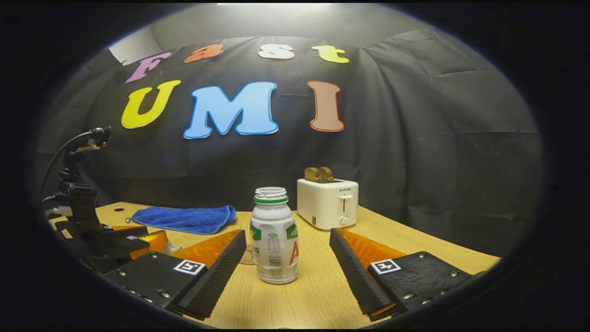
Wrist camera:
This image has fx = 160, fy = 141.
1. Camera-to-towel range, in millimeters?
392
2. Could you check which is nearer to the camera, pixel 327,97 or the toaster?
toaster
